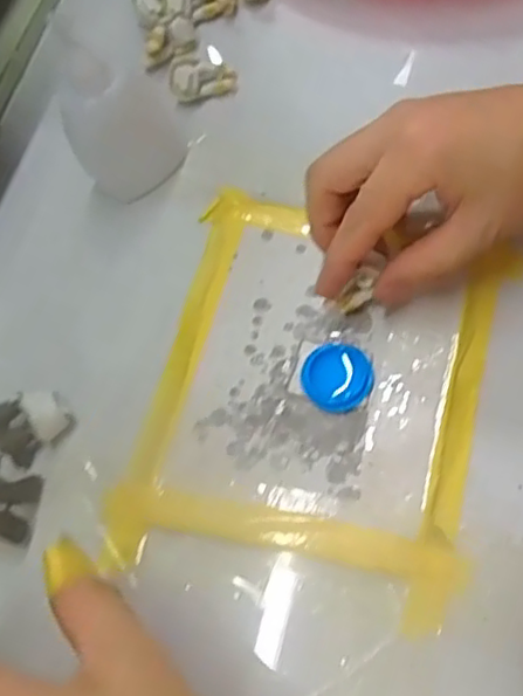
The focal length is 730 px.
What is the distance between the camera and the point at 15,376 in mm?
334

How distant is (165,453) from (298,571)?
0.073m

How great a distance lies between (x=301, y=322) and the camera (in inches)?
12.82

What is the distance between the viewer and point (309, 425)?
308 millimetres

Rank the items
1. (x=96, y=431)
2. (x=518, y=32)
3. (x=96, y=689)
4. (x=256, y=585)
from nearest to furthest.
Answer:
(x=96, y=689) < (x=256, y=585) < (x=96, y=431) < (x=518, y=32)

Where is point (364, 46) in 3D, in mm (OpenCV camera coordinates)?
(55, -164, 377)

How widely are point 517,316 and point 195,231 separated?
15.5 cm

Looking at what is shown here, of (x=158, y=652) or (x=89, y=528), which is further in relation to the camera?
(x=89, y=528)

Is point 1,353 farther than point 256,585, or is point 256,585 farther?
point 1,353

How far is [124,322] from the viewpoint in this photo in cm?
33.8

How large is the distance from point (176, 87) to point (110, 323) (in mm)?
126

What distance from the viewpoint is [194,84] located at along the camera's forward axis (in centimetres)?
37.4

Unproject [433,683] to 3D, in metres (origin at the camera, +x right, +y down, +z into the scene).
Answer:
(0.065, 0.123, 0.272)

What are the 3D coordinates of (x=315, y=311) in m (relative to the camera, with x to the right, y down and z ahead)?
(0.025, -0.017, 0.325)

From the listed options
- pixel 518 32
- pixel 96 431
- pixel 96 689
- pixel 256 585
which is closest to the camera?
pixel 96 689

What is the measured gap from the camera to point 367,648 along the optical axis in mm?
281

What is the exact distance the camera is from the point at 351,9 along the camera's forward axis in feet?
1.257

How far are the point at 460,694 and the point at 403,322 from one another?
0.481 ft

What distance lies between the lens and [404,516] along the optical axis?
28.7cm

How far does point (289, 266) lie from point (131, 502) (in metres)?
0.119

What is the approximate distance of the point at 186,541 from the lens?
30.6 centimetres

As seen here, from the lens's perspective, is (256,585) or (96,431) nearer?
(256,585)

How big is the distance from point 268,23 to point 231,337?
0.187 m
